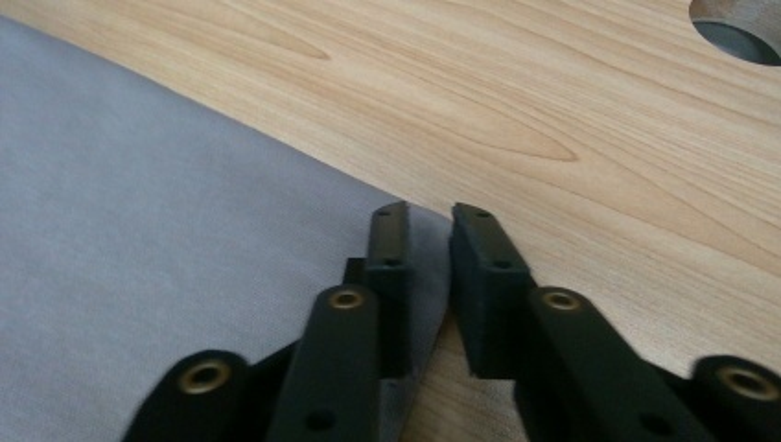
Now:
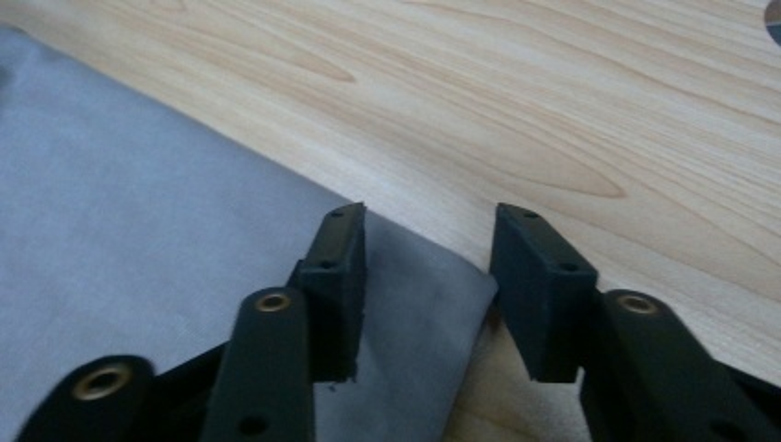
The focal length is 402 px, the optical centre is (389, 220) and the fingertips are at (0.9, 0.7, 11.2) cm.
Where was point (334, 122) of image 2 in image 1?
[310, 95]
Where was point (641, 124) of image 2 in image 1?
[590, 98]
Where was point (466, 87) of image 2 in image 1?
[435, 65]
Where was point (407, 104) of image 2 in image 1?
[380, 79]
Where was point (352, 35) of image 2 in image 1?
[325, 17]
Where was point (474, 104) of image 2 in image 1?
[442, 80]
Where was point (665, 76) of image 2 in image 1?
[610, 59]
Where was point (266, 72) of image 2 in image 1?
[241, 49]
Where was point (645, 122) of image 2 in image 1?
[593, 97]
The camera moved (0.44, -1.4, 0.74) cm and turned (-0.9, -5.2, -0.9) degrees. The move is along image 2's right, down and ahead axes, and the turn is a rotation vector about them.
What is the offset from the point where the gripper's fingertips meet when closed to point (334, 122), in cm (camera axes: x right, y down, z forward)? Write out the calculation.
In image 1: (310, 95)
Lens distortion: small
With the camera's turn undone = (310, 95) rotated by (0.9, 5.2, 0.9) degrees = (349, 89)
Parallax in y = 89 - 122 = -33 px
Pixels from centre = 89 - 220 = -131 px
Depth = (focal length * move down - pixels from centre * move ahead) / parallax = (402 * (-1.4) - (-131) * 0.74) / (-33) = (-562.8 - (-96.94)) / (-33) = -465.86 / (-33) = 14.1 cm
Right of the camera = (x - centre x) * depth / focal length = (334 - 389) * 14.1 / 402 = -1.9 cm
Down from the camera = (y - centre y) * depth / focal length = (122 - 220) * 14.1 / 402 = -3.4 cm
Offset = (right, down, depth) - fingertips = (-1.9, -3.4, 14.1) - (0.9, 0.7, 11.2) = (-2.8, -4.1, 2.9) cm
Between the fingers? no
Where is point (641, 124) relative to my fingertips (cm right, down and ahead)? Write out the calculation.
In image 1: (590, 98)
Lens distortion: small
With the camera's turn undone = (590, 98) rotated by (0.9, 5.2, 0.9) degrees = (641, 88)
Parallax in y = 88 - 124 = -36 px
Pixels from centre = 88 - 220 = -132 px
Depth = (focal length * move down - pixels from centre * move ahead) / parallax = (402 * (-1.4) - (-132) * 0.74) / (-36) = (-562.8 - (-97.68)) / (-36) = -465.12 / (-36) = 12.9 cm
Right of the camera = (x - centre x) * depth / focal length = (641 - 389) * 12.9 / 402 = 8.1 cm
Down from the camera = (y - centre y) * depth / focal length = (124 - 220) * 12.9 / 402 = -3.1 cm
Offset = (right, down, depth) - fingertips = (8.1, -3.1, 12.9) - (0.9, 0.7, 11.2) = (7.2, -3.8, 1.7) cm
Between the fingers? no
